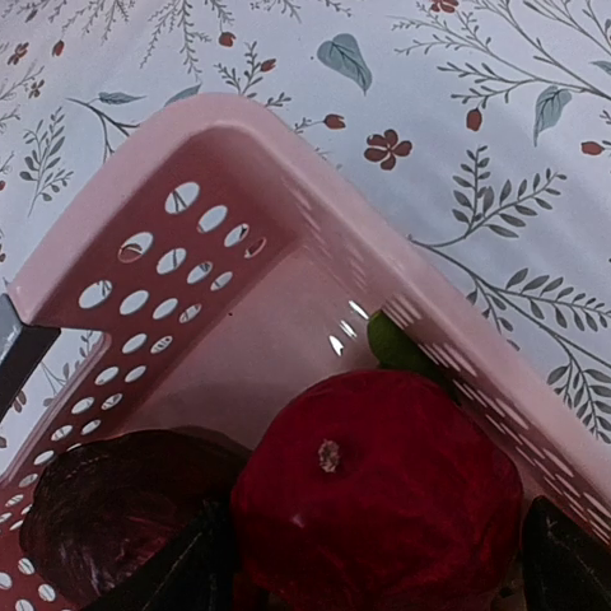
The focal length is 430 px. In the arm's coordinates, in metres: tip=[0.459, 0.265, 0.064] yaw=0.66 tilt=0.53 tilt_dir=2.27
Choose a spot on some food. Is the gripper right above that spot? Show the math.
Food: pixel (376, 502)
Going straight down, the gripper lands at: (377, 524)
Gap right in the picture ≈ 0.000 m
Gap up in the picture ≈ 0.015 m
Picture right, in the arm's axes = (cos(yaw), sin(yaw)) = (cos(0.66), sin(0.66)) = (0.790, 0.613)
Picture up, in the arm's axes = (-sin(yaw), cos(yaw)) = (-0.613, 0.790)
Move = gap right × picture right + gap up × picture up = 0.000 × (0.790, 0.613) + 0.015 × (-0.613, 0.790) = (-0.009, 0.012) m
Goal = tip + move = (0.459, 0.265) + (-0.009, 0.012) = (0.450, 0.277) m
Distance to move = √((-0.009)² + 0.012²) = 0.015 m
Lined up (within 0.02 m)? 0.015 < 0.02, so yes
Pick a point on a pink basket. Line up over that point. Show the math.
Pink basket: pixel (229, 295)
Going straight down, the gripper lands at: (377, 524)
Gap right in the picture ≈ -0.050 m
Gap up in the picture ≈ 0.060 m
Picture right, in the arm's axes = (cos(yaw), sin(yaw)) = (cos(0.66), sin(0.66)) = (0.790, 0.613)
Picture up, in the arm's axes = (-sin(yaw), cos(yaw)) = (-0.613, 0.790)
Move = gap right × picture right + gap up × picture up = -0.050 × (0.790, 0.613) + 0.060 × (-0.613, 0.790) = (-0.076, 0.017) m
Goal = tip + move = (0.459, 0.265) + (-0.076, 0.017) = (0.383, 0.282) m
Distance to move = √((-0.076)² + 0.017²) = 0.078 m
Lined up already (within 0.02 m)? 0.078 ≥ 0.02, so no
